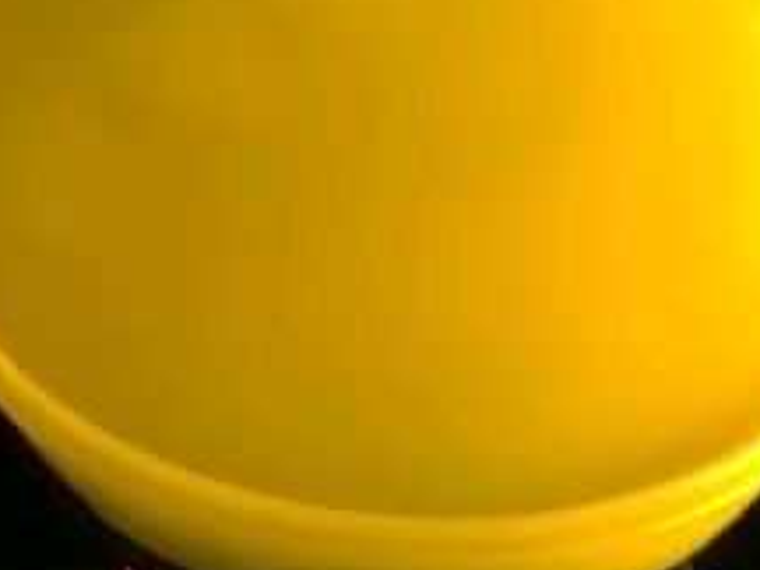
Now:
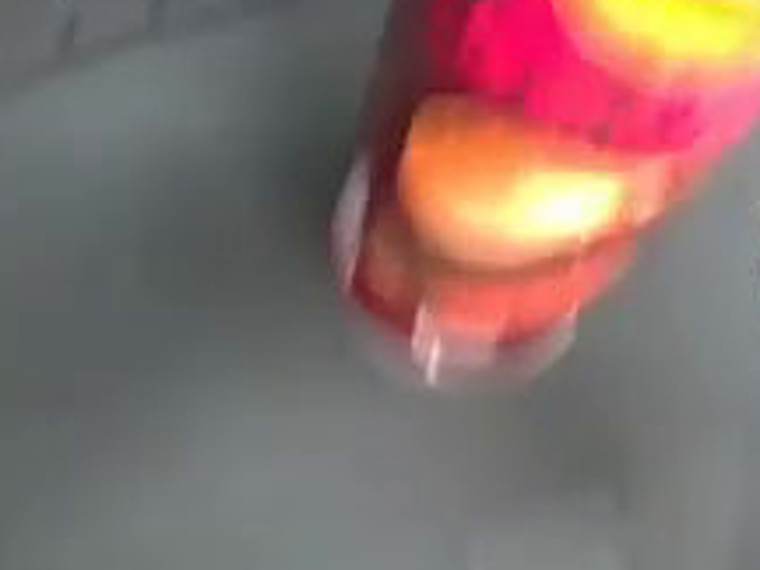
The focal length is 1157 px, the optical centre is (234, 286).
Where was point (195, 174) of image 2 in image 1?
out of view
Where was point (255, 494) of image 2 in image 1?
out of view
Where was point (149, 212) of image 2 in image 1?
out of view
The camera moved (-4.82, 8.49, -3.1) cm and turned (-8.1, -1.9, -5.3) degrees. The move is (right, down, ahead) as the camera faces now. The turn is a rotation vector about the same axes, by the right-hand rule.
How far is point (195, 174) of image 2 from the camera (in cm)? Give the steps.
Match in image 1: out of view, so can't triangulate
Depth ≈ 30.3 cm
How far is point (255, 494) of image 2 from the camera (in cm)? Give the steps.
Match in image 1: out of view, so can't triangulate
Depth ≈ 27.0 cm
